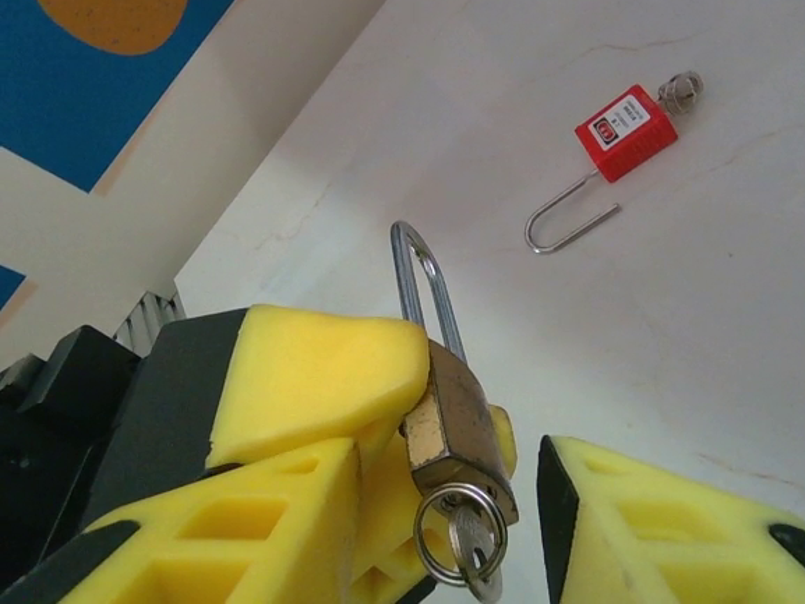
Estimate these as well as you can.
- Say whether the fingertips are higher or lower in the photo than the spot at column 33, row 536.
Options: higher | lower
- higher
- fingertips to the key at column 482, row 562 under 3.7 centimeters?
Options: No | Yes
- Yes
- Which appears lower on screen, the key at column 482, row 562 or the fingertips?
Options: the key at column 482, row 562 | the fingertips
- the key at column 482, row 562
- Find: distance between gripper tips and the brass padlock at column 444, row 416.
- 0.4 inches
